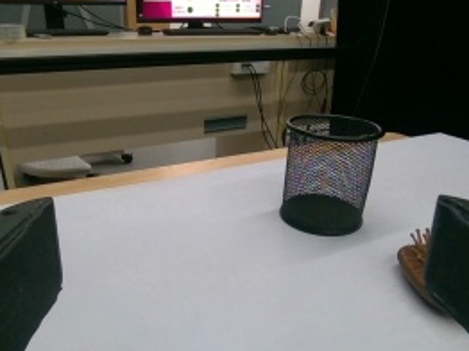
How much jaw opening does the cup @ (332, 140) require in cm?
~7.7cm
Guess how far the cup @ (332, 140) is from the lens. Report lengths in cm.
~33.4cm
